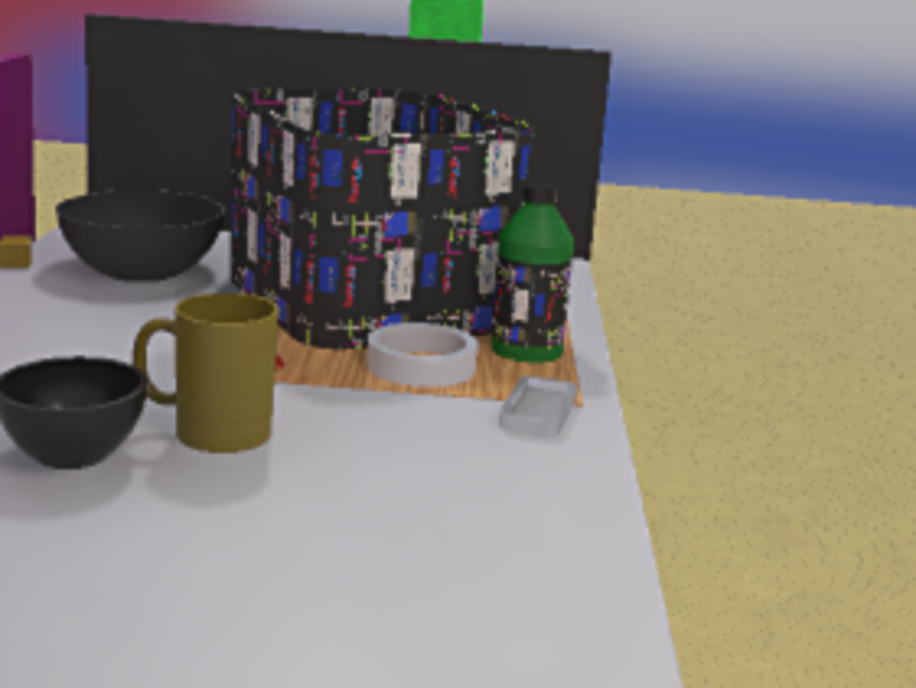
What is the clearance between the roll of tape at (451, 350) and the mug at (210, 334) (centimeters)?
13.3 cm

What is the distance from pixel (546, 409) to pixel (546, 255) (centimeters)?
15.2 cm

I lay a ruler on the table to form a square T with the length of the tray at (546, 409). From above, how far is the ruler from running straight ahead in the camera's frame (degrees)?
75 degrees

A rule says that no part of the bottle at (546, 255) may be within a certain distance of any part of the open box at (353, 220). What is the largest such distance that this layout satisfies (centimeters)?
1.5 cm

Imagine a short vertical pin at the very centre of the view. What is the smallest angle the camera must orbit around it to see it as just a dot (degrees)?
71 degrees

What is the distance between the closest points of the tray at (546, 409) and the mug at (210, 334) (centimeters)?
17.5 cm

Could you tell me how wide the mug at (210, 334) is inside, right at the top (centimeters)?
6.9 cm

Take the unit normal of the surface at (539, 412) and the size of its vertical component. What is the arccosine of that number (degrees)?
3 degrees

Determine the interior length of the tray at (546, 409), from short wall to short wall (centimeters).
8.2 cm

